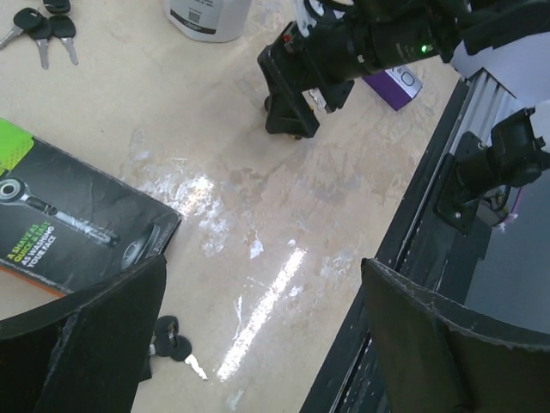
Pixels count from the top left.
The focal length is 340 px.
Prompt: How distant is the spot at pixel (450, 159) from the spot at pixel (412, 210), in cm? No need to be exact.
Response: about 14 centimetres

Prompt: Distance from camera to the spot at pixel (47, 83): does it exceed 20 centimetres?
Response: yes

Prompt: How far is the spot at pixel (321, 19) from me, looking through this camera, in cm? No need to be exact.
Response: about 32 centimetres

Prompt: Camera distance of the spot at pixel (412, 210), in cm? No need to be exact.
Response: about 51 centimetres

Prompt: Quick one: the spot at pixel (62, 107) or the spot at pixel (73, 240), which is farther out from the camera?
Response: the spot at pixel (62, 107)

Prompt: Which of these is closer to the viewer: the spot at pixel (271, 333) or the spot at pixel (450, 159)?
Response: the spot at pixel (271, 333)

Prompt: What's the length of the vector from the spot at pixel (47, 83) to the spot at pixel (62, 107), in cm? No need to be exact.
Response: about 3 centimetres

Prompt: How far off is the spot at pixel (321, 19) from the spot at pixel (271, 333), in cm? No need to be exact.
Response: about 33 centimetres

